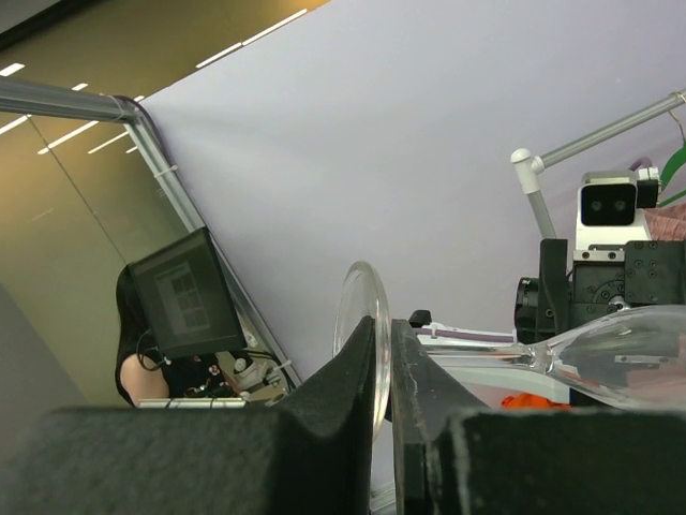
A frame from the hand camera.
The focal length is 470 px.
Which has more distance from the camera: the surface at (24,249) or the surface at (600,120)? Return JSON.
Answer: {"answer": "surface at (24,249)"}
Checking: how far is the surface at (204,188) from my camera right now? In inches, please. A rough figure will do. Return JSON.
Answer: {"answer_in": 35}
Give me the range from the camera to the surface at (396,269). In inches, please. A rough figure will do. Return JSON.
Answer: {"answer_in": 35}
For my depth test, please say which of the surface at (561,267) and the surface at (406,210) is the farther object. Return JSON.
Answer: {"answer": "surface at (406,210)"}
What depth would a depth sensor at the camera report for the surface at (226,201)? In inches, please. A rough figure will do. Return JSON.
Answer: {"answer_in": 35}
